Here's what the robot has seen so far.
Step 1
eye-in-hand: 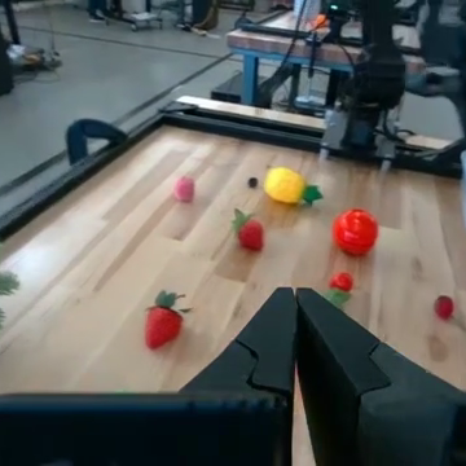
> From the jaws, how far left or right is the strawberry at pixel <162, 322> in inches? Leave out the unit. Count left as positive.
3.9
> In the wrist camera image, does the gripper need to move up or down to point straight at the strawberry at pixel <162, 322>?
down
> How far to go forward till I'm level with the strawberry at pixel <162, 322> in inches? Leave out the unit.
8.6
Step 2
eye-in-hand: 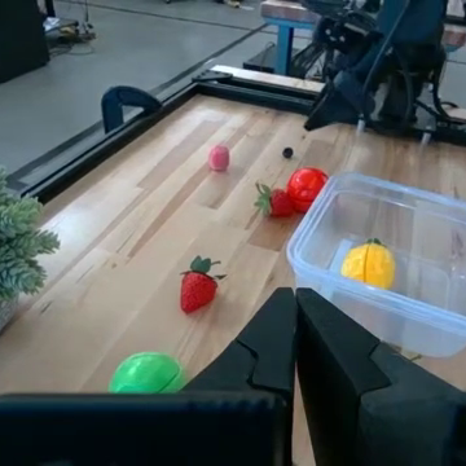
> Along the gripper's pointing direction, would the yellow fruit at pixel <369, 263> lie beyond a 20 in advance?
No.
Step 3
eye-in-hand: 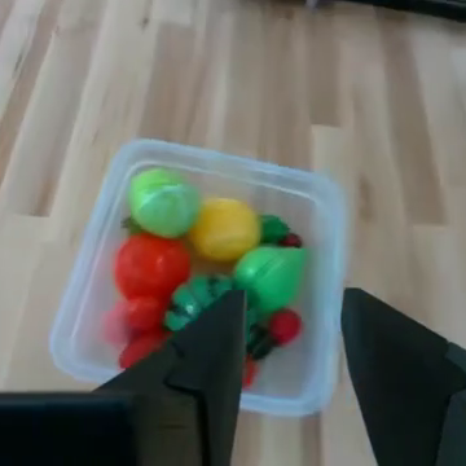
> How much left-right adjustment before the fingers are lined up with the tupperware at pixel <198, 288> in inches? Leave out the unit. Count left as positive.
2.2
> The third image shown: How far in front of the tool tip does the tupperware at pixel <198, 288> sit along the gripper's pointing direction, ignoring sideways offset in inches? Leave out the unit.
6.3
